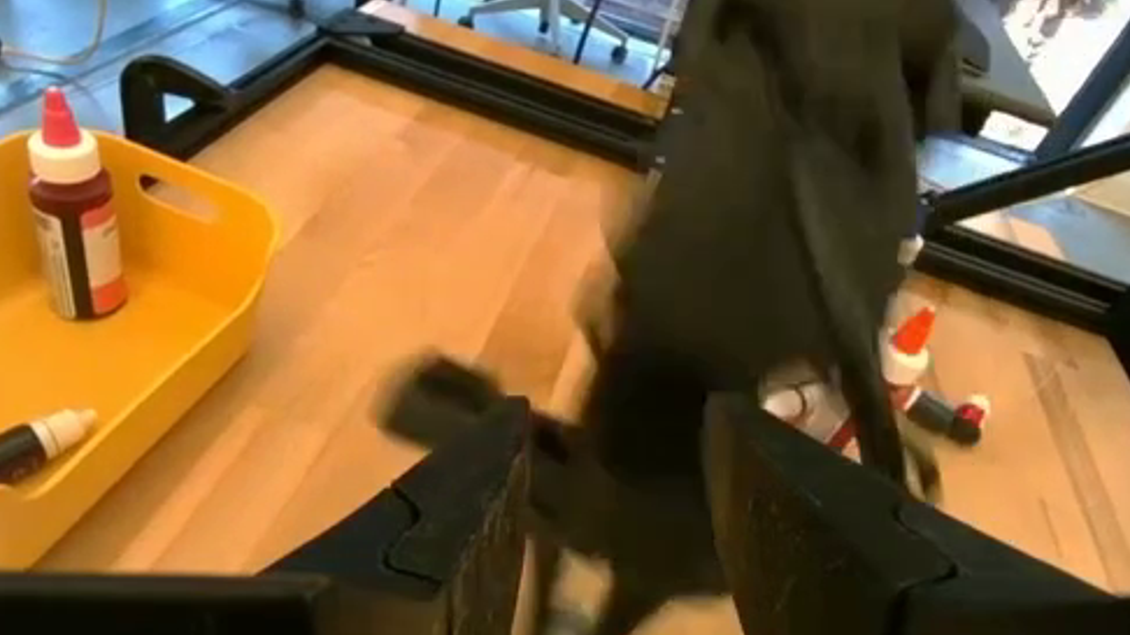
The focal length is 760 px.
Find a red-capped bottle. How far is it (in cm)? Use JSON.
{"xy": [77, 245], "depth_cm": 36.1}
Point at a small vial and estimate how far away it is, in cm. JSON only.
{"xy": [10, 454], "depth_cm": 30.7}
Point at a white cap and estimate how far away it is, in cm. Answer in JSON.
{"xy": [63, 429], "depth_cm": 32.4}
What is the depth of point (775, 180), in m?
0.162
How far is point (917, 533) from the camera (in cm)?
6.5
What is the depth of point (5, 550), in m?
0.263
